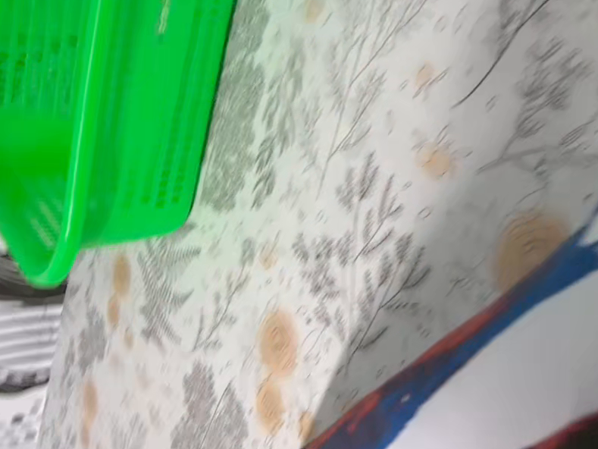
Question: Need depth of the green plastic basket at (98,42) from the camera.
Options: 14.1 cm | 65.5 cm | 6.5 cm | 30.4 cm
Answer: 30.4 cm

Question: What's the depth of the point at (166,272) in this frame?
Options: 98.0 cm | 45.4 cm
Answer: 45.4 cm

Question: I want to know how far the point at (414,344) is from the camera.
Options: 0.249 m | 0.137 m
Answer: 0.249 m

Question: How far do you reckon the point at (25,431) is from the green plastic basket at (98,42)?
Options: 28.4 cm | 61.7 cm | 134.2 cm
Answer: 61.7 cm

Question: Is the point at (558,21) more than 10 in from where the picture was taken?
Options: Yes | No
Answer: No

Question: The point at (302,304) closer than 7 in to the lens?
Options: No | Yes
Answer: No

